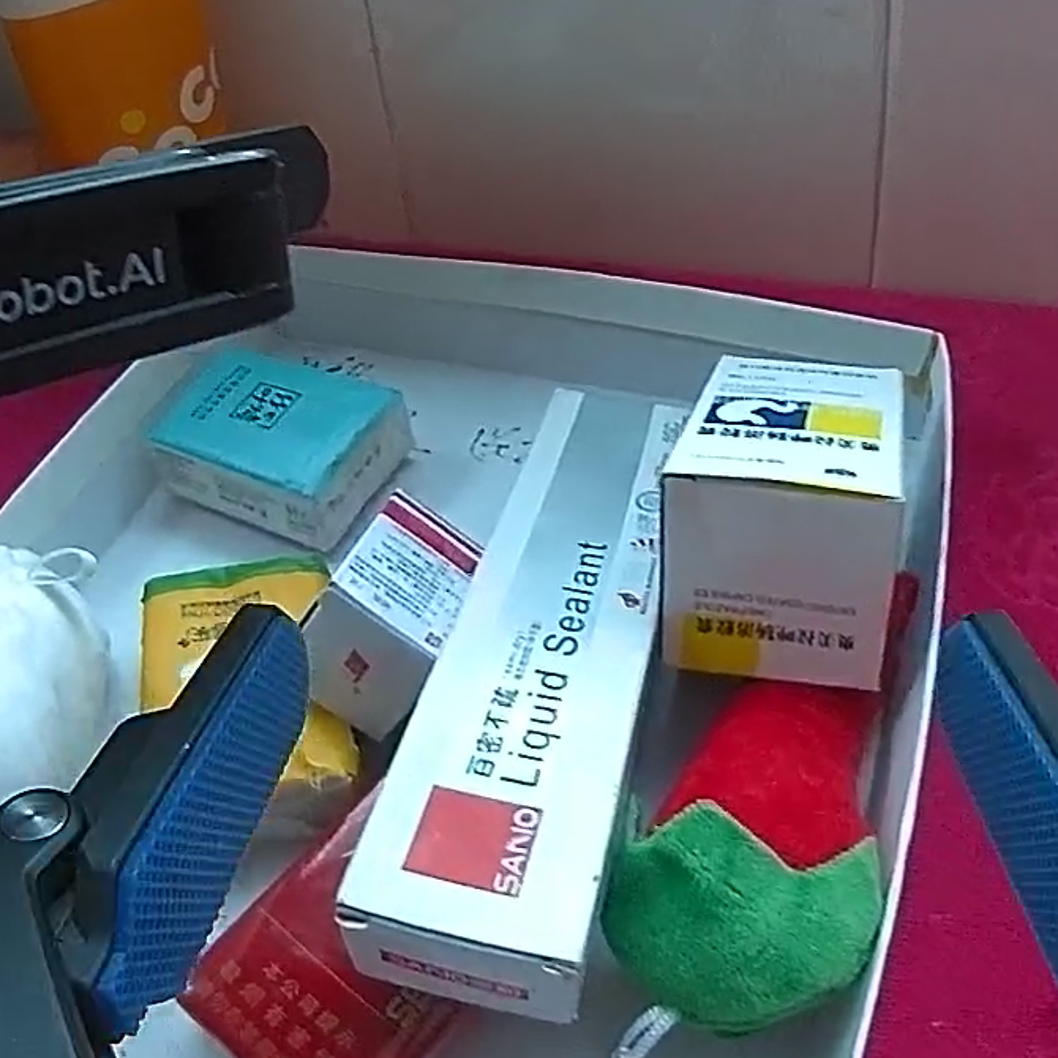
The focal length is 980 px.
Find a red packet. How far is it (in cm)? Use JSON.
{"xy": [318, 1011], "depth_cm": 15.6}
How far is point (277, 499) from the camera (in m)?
0.270
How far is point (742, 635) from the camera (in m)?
0.207
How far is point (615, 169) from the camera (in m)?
0.372
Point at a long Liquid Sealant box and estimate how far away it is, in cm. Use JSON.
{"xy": [531, 694], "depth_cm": 18.6}
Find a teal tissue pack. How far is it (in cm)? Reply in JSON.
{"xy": [273, 441], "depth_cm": 27.7}
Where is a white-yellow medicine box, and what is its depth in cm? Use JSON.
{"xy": [787, 520], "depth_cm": 19.5}
